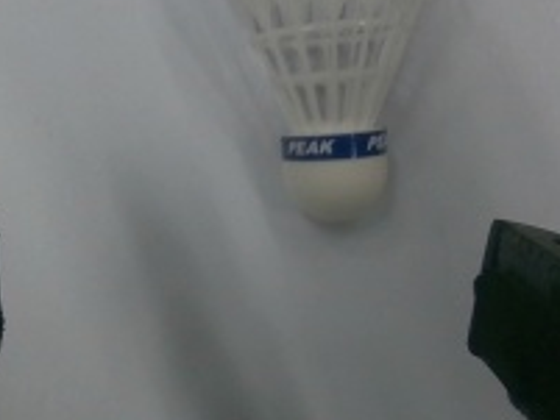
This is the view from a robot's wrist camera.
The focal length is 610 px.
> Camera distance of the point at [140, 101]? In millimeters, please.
161
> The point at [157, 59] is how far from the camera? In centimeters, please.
16.3
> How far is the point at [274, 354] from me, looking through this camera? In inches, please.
6.4
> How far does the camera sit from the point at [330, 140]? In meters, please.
0.144
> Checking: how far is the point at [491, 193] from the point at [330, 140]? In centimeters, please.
5.8
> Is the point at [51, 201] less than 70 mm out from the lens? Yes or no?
No
